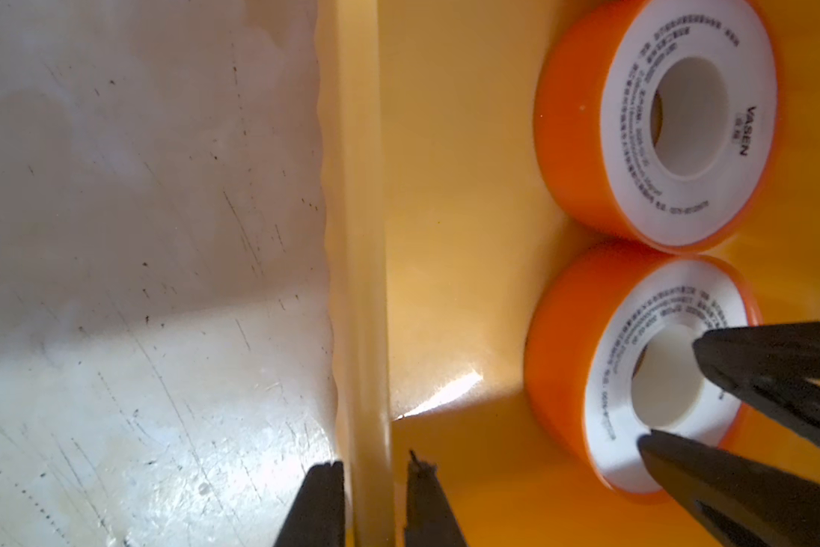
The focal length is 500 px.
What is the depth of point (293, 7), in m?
0.12
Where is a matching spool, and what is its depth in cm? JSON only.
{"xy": [614, 382], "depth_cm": 14.7}
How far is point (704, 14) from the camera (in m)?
0.14
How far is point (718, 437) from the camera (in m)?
0.17
